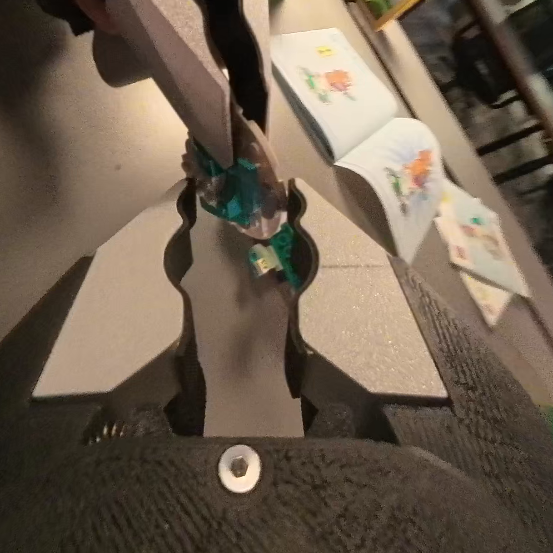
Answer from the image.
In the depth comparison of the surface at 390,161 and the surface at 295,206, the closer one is the surface at 295,206.
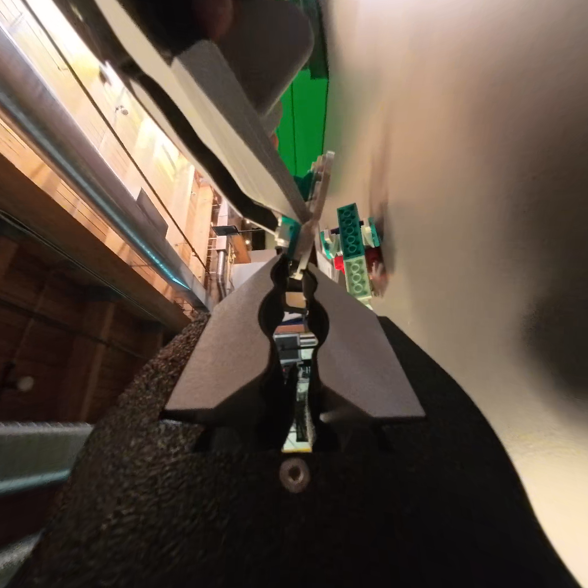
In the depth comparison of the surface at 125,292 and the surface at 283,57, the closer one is the surface at 283,57.
